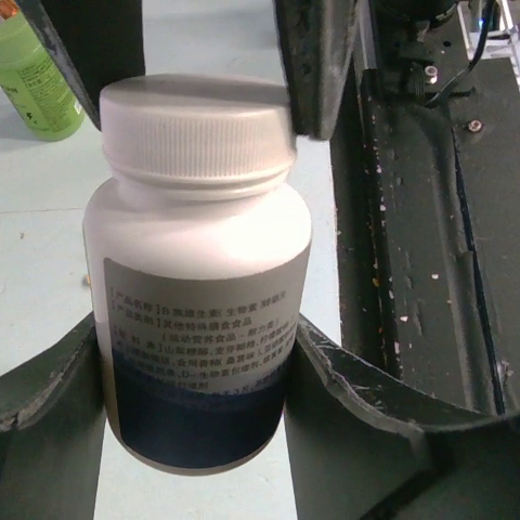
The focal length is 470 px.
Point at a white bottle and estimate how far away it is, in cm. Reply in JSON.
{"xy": [197, 217], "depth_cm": 8.3}
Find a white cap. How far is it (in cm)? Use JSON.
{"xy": [197, 132], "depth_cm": 7.6}
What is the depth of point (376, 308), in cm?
32.4
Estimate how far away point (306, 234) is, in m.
0.094
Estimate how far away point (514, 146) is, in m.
0.349
